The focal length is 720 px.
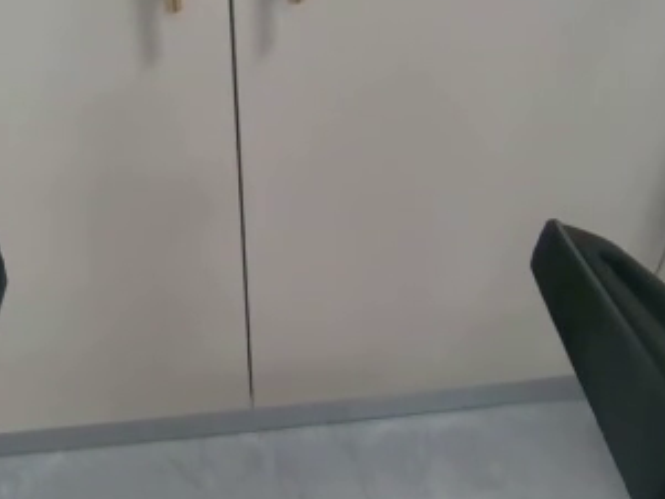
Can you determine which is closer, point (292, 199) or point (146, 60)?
point (146, 60)

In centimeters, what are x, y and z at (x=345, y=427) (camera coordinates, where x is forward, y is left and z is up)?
(87.8, -1.3, -21.8)

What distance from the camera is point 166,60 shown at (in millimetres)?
495

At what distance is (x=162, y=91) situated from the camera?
20.01 inches

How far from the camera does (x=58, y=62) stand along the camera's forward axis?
47.4cm

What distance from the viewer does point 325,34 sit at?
1.686ft

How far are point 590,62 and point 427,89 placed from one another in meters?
0.127

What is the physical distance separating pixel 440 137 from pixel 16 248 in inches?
13.97

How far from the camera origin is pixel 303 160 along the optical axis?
0.575m

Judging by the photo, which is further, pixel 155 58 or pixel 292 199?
pixel 292 199

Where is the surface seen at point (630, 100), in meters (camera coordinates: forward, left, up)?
(0.614, -0.232, 0.117)

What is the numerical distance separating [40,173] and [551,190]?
42.8cm

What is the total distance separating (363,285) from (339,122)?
0.177 metres

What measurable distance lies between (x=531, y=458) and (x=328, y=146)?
0.494 metres

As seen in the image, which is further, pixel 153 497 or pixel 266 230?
pixel 153 497

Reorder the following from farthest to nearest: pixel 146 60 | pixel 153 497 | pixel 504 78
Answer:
pixel 153 497 → pixel 504 78 → pixel 146 60

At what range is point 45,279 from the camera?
22.99 inches

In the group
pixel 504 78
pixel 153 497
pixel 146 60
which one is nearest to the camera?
pixel 146 60

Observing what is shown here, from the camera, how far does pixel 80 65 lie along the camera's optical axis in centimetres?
48.0

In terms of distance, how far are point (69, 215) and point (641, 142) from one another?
0.477 meters

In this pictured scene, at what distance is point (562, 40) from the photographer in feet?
1.851

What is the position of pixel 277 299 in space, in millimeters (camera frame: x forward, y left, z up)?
(664, 54, -46)

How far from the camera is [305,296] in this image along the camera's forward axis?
2.204 ft
